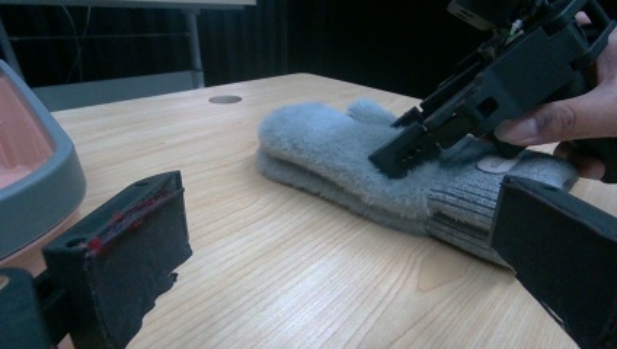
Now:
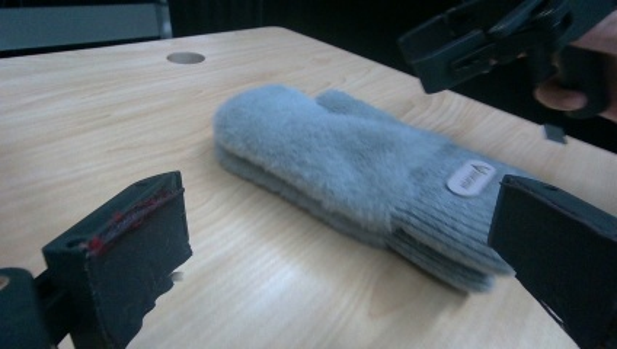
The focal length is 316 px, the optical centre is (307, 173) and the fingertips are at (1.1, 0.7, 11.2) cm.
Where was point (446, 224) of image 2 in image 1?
[480, 196]
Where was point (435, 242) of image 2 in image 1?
[473, 214]
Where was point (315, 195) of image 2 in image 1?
[355, 189]
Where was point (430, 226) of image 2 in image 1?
[465, 200]
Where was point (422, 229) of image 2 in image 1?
[458, 204]
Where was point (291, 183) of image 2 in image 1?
[333, 180]
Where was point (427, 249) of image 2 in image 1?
[467, 227]
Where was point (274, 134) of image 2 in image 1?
[319, 135]
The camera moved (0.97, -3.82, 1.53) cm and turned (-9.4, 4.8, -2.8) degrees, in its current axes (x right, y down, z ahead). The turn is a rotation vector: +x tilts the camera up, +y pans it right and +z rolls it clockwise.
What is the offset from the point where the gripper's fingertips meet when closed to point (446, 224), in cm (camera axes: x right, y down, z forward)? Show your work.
Match in image 1: (480, 196)
Lens distortion: small
Corrected for the turn = (480, 196) rotated by (9.4, -4.8, 2.8) degrees = (447, 152)
Parallax in y = 152 - 224 = -72 px
Pixels from centre = 152 - 173 = -21 px
Depth = (focal length * move down - pixels from centre * move ahead) / parallax = (316 * (-3.82) - (-21) * 1.53) / (-72) = (-1207.12 - (-32.13)) / (-72) = -1174.99 / (-72) = 16.3 cm
Right of the camera = (x - centre x) * depth / focal length = (446 - 307) * 16.3 / 316 = 7.2 cm
Down from the camera = (y - centre y) * depth / focal length = (224 - 173) * 16.3 / 316 = 2.6 cm
Offset = (right, down, depth) - fingertips = (7.2, 2.6, 16.3) - (1.1, 0.7, 11.2) = (6.1, 1.9, 5.1) cm
Between the fingers? no
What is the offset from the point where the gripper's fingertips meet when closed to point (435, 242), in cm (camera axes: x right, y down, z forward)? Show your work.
Match in image 1: (473, 214)
Lens distortion: small
Corrected for the turn = (473, 214) rotated by (9.4, -4.8, 2.8) degrees = (438, 168)
Parallax in y = 168 - 242 = -74 px
Pixels from centre = 168 - 173 = -5 px
Depth = (focal length * move down - pixels from centre * move ahead) / parallax = (316 * (-3.82) - (-5) * 1.53) / (-74) = (-1207.12 - (-7.65)) / (-74) = -1199.47 / (-74) = 16.2 cm
Right of the camera = (x - centre x) * depth / focal length = (435 - 307) * 16.2 / 316 = 6.6 cm
Down from the camera = (y - centre y) * depth / focal length = (242 - 173) * 16.2 / 316 = 3.5 cm
Offset = (right, down, depth) - fingertips = (6.6, 3.5, 16.2) - (1.1, 0.7, 11.2) = (5.5, 2.8, 5.0) cm
Between the fingers? no
